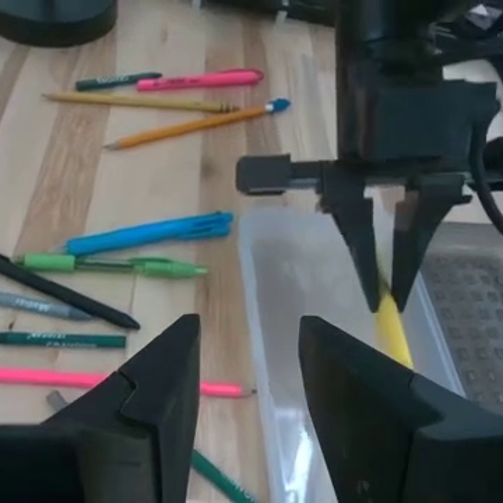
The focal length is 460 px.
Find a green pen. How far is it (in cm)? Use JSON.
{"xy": [152, 266], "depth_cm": 33.4}
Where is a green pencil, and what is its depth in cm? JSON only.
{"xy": [49, 340], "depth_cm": 29.5}
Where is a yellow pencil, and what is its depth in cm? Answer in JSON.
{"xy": [277, 105], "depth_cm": 46.9}
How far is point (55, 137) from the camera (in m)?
0.394
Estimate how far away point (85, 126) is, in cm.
40.8
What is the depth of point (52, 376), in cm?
28.3
